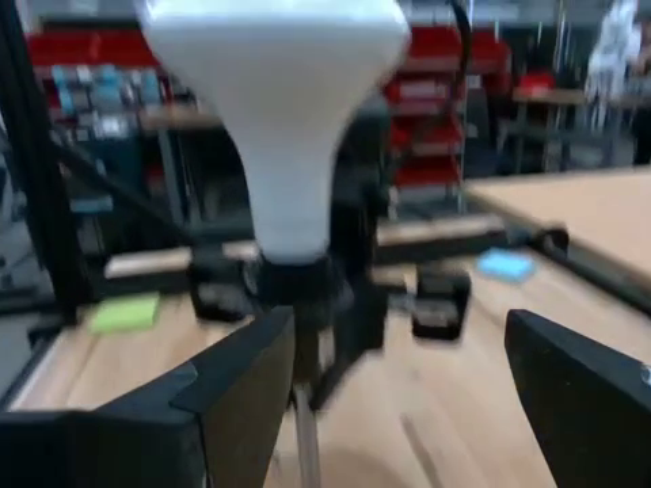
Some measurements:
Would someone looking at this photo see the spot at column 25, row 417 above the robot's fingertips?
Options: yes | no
no
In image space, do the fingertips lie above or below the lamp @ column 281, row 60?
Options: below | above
below
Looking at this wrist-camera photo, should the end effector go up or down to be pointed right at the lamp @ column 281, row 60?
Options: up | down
up
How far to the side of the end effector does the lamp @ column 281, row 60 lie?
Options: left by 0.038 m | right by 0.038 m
left by 0.038 m
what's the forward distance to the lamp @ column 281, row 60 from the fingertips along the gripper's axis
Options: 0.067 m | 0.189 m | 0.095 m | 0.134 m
0.067 m
